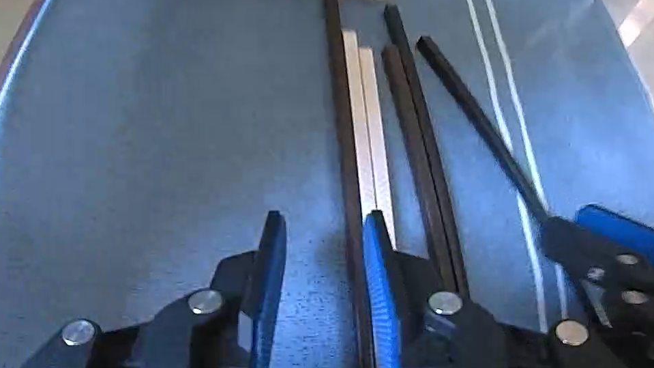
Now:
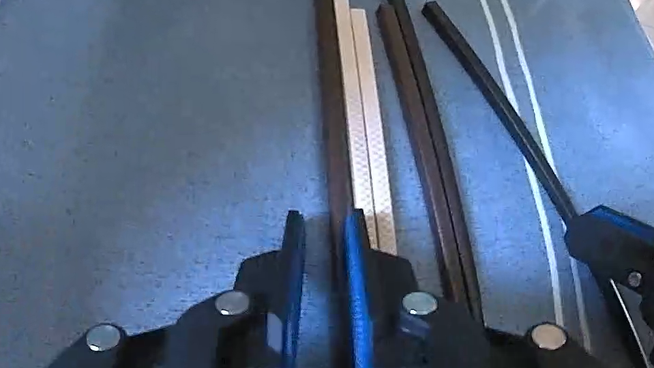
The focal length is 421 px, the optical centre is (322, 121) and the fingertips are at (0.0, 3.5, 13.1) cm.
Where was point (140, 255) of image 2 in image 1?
[169, 266]
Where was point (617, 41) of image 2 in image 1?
[609, 72]
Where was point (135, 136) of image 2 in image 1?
[158, 159]
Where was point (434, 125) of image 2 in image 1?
[431, 154]
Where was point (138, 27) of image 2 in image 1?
[164, 59]
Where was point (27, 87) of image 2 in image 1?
[61, 111]
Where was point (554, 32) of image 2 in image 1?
[547, 66]
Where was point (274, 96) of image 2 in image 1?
[288, 127]
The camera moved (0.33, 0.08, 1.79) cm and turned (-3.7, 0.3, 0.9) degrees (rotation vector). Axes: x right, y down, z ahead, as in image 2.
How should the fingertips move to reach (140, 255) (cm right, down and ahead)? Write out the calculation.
Same point in image 1: (169, 266)
Lens distortion: too large to triangulate
Estimated depth ≈ 11.5 cm
Right of the camera ≈ -5.5 cm
Down from the camera ≈ 4.1 cm
From the fingertips = (right, down, depth) - fingertips = (-5.5, 4.1, 11.5) - (0.0, 3.5, 13.1) = (-5.5, 0.6, -1.6) cm
Is that point where the fingertips would close? no
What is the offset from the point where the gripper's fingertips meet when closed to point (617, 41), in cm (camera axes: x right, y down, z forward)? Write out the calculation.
Same point in image 1: (609, 72)
Lens distortion: too large to triangulate
Estimated depth ≈ 21.1 cm
Right of the camera ≈ 18.4 cm
Down from the camera ≈ -5.0 cm
From the fingertips = (right, down, depth) - fingertips = (18.4, -5.0, 21.1) - (0.0, 3.5, 13.1) = (18.4, -8.5, 8.0) cm
Is that point where the fingertips would close? no
